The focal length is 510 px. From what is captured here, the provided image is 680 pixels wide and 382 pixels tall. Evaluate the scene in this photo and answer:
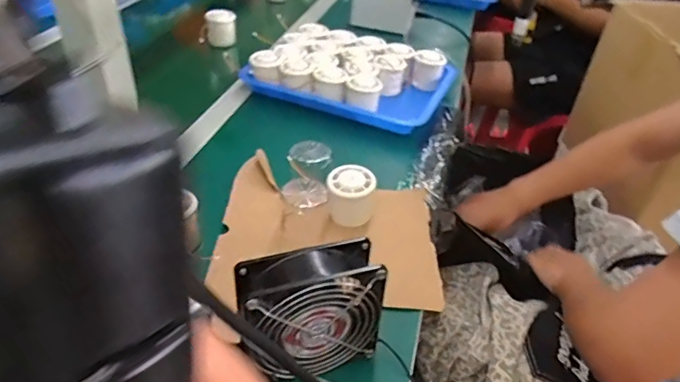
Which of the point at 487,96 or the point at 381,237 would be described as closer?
the point at 381,237

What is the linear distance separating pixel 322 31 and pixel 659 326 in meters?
0.749

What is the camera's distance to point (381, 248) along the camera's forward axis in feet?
2.043

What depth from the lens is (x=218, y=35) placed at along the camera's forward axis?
3.281ft

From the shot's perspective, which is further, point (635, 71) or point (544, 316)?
point (635, 71)

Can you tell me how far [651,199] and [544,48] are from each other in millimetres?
587

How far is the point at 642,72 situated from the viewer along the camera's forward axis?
3.137ft

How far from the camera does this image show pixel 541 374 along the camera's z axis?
0.656 metres

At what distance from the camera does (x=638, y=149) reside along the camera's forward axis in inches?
30.44

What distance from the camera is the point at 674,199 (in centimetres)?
127.4

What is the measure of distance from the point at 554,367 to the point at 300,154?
0.427 metres

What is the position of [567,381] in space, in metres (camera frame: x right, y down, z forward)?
(0.287, 0.241, 0.638)

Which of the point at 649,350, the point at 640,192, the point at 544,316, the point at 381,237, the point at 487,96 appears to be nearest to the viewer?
the point at 649,350

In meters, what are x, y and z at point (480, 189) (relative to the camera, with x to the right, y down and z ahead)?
(0.235, -0.003, 0.844)

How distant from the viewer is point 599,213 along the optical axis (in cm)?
89.7

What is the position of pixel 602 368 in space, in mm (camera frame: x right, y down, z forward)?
(241, 163, 464)

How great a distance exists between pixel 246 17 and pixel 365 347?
186.3 centimetres

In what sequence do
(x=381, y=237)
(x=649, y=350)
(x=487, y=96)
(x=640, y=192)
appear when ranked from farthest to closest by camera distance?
(x=487, y=96) → (x=640, y=192) → (x=381, y=237) → (x=649, y=350)

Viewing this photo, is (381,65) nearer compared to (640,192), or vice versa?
(381,65)

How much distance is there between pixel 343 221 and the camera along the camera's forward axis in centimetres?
63.0

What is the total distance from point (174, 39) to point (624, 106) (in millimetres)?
1204

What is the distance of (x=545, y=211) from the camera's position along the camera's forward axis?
92.1cm

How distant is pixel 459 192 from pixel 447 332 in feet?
0.830
